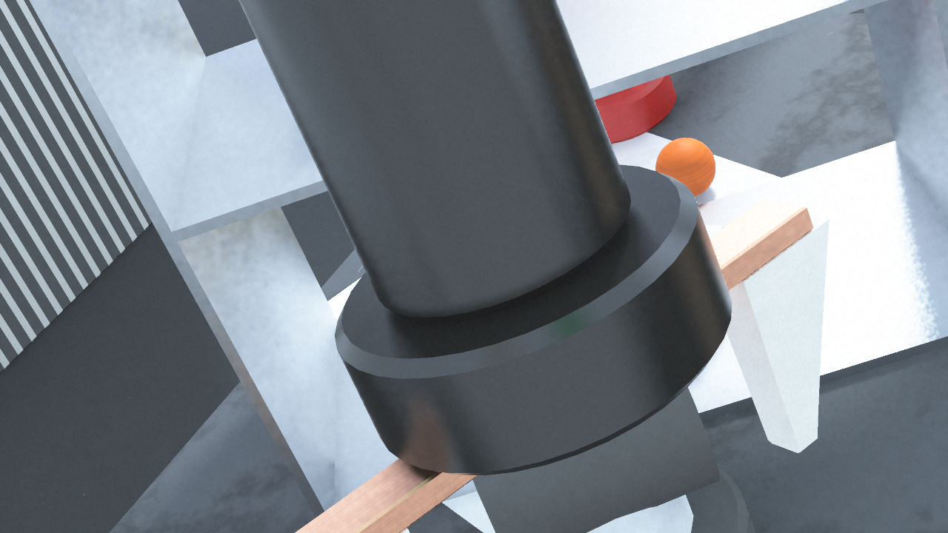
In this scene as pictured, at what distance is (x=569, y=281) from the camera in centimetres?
28.4

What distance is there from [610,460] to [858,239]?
343mm

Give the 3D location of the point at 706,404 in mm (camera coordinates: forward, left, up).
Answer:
(945, -138, -82)

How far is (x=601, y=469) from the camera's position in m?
0.76

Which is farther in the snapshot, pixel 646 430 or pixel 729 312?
pixel 646 430

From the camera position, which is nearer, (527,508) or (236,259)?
(527,508)

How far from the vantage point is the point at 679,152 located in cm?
111.6

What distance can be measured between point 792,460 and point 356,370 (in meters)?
0.64

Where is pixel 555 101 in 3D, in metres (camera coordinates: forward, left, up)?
(0.275, -0.014, 0.028)

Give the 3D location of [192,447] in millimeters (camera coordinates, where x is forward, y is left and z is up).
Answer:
(1105, 195, -126)

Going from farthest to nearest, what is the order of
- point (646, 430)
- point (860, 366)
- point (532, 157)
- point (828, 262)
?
point (828, 262), point (860, 366), point (646, 430), point (532, 157)

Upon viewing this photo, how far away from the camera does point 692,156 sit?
43.87 inches

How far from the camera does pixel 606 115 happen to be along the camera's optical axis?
1221 millimetres

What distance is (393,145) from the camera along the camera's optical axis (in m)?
0.27

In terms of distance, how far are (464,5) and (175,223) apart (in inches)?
24.39

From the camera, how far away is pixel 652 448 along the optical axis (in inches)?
29.68

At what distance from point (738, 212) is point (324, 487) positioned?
0.34m

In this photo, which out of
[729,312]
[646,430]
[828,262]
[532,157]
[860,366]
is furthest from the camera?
[828,262]

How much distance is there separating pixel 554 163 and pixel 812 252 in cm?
8.6

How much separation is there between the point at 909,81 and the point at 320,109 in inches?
29.43

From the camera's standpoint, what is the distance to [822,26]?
1275 millimetres

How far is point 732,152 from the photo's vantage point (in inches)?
46.10
